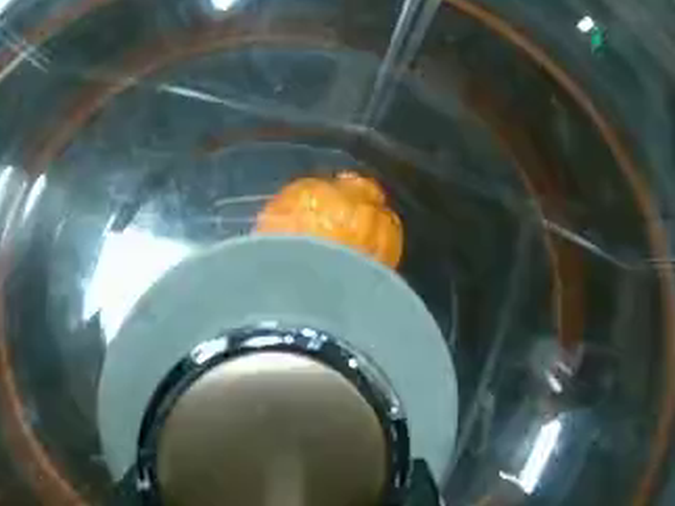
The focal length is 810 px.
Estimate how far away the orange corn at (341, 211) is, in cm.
22.7
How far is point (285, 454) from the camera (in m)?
0.131
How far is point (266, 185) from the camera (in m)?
0.229
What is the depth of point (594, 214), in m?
0.209
